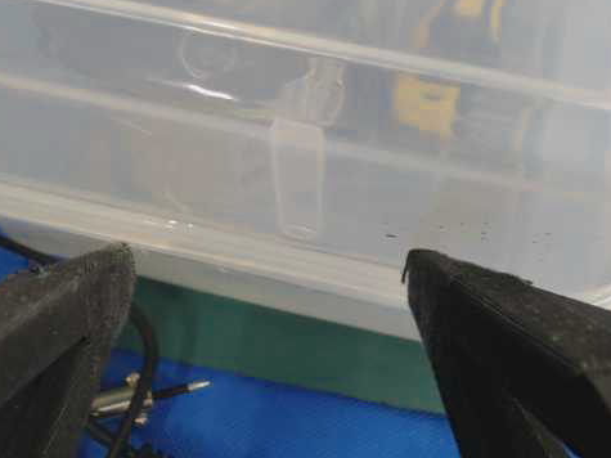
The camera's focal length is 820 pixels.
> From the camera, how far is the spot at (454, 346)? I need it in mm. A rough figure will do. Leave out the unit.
142
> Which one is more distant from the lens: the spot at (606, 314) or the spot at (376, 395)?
spot at (376, 395)
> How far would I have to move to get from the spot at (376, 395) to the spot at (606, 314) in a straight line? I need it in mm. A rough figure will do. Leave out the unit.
155
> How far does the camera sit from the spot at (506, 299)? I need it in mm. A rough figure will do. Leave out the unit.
123
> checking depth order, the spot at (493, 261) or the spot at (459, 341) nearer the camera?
spot at (459, 341)
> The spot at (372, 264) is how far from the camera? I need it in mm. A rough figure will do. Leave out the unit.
200
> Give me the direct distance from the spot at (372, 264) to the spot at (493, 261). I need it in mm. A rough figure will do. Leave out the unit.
29
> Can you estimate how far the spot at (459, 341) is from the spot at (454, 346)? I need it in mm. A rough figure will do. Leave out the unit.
6
